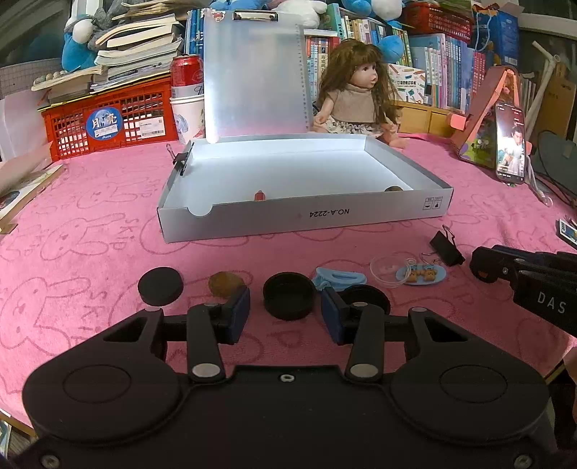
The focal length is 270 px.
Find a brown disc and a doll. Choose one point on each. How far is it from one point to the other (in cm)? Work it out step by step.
Brown disc: at (226, 284), depth ≈ 16.9 cm
Doll: at (356, 93), depth ≈ 50.1 cm
Difference across the image ≈ 36.5 cm
Depth difference = 50.1 - 16.9 = 33.2 cm
Total distance = √(difference across the image² + depth difference²) = √(36.5² + 33.2²) = 49.3 cm
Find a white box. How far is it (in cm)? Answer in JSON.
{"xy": [288, 217], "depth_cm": 23.1}
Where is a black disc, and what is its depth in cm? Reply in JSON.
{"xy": [160, 286], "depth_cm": 17.0}
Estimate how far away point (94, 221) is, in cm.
24.8
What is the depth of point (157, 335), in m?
0.075
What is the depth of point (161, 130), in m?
0.522
